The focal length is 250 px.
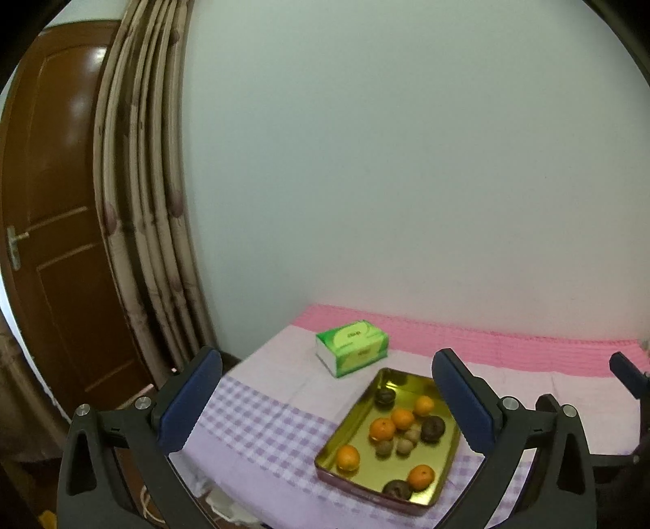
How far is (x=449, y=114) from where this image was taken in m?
0.447

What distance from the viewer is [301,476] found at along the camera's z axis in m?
0.278

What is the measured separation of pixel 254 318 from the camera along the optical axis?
3.294 ft

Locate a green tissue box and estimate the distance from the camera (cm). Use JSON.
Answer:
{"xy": [351, 341], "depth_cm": 50.5}

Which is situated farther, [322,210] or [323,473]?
[322,210]

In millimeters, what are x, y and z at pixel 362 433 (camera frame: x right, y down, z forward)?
(60, 259, 351)

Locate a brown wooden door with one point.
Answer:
(53, 204)

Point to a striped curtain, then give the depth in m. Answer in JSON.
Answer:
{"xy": [138, 204], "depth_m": 0.784}

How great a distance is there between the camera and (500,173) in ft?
1.442

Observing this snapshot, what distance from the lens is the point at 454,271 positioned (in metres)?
0.575

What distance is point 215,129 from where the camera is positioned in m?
0.782

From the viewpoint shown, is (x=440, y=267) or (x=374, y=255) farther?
(x=374, y=255)

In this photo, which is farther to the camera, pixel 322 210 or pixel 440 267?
pixel 322 210

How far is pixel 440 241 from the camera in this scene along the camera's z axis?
56.9 centimetres

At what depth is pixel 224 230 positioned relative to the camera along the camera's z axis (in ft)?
3.023

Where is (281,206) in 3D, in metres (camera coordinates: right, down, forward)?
(-0.141, -0.216, 0.757)

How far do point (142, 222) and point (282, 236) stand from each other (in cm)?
62.9

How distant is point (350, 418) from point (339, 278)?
45.2cm

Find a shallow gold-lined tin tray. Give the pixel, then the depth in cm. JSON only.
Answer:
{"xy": [443, 468], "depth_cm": 26.0}

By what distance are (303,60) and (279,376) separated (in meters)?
0.861

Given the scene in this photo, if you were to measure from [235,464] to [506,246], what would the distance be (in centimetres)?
71.0
